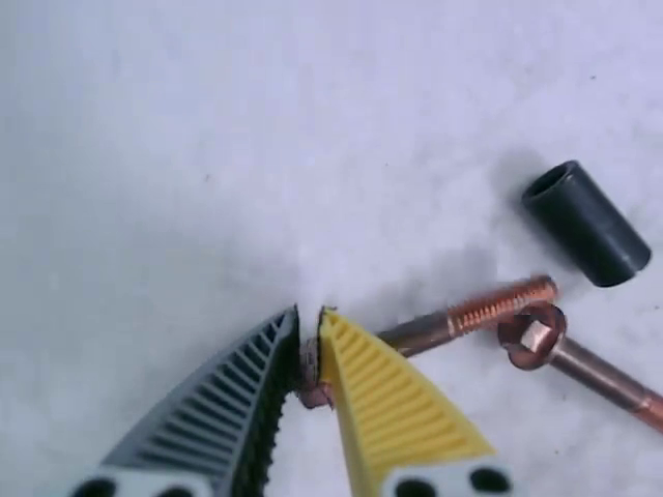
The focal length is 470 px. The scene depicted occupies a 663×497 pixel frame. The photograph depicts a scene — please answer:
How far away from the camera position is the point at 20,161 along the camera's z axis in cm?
11.9

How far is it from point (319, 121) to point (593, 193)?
72 mm

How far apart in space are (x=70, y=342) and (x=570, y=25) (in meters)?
0.157

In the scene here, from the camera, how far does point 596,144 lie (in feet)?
0.421

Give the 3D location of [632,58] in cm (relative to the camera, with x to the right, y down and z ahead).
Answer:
(8.3, -5.0, 12.6)

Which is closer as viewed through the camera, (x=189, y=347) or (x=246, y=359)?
(x=246, y=359)

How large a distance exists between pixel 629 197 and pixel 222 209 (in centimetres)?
11.2

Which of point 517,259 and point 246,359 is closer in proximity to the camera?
point 246,359

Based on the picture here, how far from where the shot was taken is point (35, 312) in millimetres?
124

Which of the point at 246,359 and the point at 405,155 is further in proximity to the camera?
the point at 405,155

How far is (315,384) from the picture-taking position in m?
0.119

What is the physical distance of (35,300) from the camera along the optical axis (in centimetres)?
12.4

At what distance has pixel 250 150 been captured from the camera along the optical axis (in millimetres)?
123

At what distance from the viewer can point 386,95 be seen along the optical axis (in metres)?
0.123

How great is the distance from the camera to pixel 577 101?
12.7 cm

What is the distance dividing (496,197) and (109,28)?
0.358 feet

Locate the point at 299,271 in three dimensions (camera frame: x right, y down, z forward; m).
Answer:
(-0.006, 0.008, 0.128)

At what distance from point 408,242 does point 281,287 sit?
0.121ft

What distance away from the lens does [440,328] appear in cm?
11.9

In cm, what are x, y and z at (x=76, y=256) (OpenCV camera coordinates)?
(-6.5, 0.4, 12.3)

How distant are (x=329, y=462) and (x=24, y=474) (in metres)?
0.085
